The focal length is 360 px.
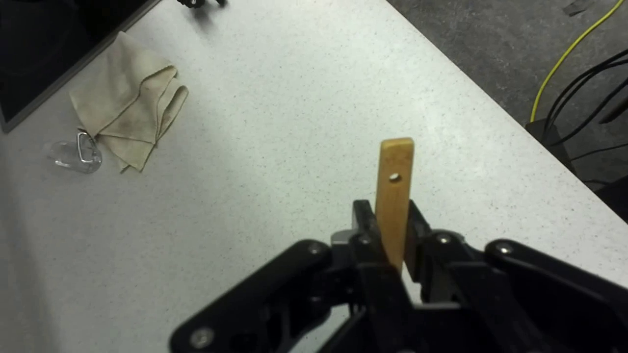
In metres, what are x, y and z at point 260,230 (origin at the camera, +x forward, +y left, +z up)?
(0.402, 0.061, -0.060)

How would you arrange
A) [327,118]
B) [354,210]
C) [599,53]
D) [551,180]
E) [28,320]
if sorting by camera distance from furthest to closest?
[599,53] > [28,320] > [327,118] > [551,180] > [354,210]

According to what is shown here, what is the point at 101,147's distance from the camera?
0.509 meters

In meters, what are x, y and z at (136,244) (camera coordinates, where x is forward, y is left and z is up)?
(0.449, 0.223, -0.085)

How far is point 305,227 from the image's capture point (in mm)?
388

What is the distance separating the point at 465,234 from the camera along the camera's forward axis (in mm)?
338

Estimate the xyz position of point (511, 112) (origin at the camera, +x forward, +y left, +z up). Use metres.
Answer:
(1.188, -0.648, 0.212)

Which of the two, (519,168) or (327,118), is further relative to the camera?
(327,118)

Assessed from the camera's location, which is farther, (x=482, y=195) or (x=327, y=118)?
(x=327, y=118)

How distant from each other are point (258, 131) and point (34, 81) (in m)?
0.427

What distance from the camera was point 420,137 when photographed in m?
0.376

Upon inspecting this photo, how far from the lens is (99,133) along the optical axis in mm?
502

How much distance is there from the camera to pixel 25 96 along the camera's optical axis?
58.1 cm

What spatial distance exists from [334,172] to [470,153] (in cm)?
14.0

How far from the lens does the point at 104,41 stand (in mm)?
564

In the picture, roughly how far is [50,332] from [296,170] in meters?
0.373

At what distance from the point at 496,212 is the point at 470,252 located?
0.794 feet

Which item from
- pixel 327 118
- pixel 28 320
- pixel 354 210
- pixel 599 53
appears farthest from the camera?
pixel 599 53

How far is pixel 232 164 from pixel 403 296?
0.370 meters

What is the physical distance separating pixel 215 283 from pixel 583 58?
134.5cm

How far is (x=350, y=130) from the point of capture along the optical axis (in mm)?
402

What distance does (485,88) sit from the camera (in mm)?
1229

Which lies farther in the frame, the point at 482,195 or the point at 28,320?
the point at 28,320
